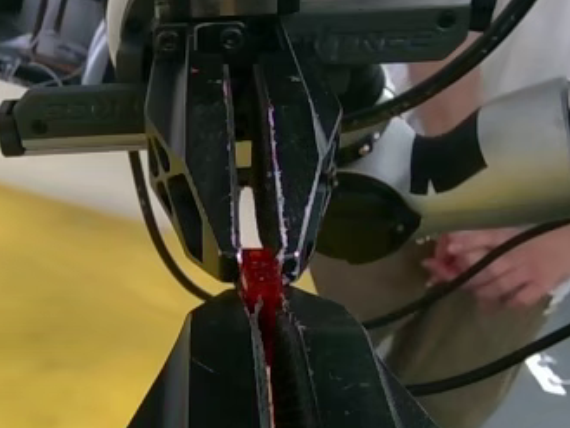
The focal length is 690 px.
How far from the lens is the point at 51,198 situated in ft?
1.56

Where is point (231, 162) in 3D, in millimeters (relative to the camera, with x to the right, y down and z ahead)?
(-10, -9, 121)

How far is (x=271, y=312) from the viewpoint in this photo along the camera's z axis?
9.0 cm

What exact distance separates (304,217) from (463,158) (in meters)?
0.24

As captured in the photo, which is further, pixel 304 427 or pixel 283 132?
pixel 283 132

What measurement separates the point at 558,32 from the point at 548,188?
0.49m

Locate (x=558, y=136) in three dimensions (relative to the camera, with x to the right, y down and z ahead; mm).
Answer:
(120, -34, 322)

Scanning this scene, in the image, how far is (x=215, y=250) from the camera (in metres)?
0.11

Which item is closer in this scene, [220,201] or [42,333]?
[220,201]

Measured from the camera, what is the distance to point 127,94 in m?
0.17

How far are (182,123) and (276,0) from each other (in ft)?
0.15

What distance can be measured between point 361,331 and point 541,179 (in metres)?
0.27

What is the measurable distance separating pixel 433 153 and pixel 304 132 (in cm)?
22.9

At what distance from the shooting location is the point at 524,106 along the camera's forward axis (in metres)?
0.33

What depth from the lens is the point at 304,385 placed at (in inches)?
2.79

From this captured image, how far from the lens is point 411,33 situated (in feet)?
0.53

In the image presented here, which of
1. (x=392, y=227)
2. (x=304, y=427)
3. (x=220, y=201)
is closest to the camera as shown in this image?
(x=304, y=427)

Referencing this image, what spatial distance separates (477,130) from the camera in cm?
33.8

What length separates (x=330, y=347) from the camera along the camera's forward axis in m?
0.08

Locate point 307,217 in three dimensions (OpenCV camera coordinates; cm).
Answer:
(0.3, 0.1, 11.1)

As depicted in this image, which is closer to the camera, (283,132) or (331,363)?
(331,363)

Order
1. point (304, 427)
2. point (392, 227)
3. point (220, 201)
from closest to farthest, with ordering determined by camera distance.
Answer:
point (304, 427) → point (220, 201) → point (392, 227)
